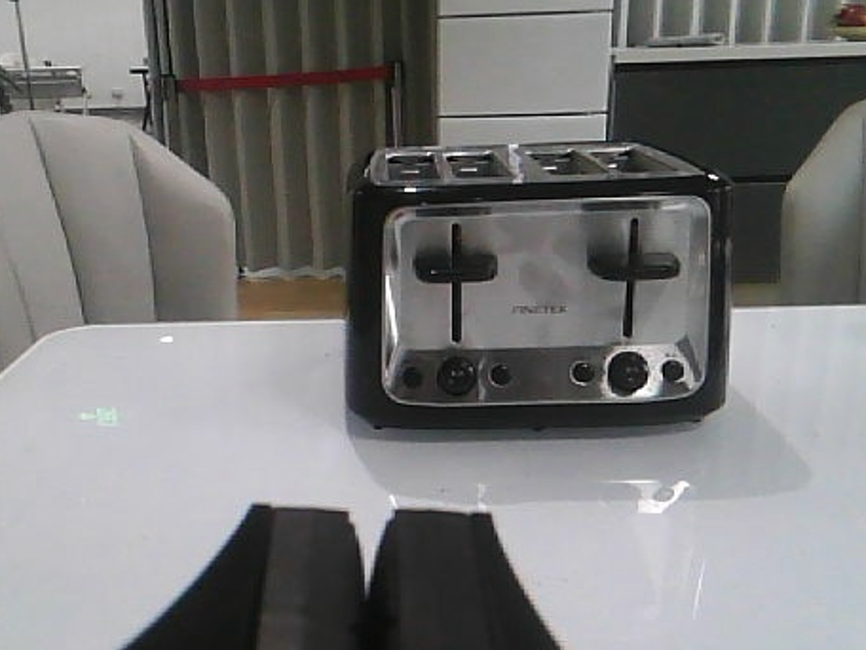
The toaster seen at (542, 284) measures 10.0 in across.
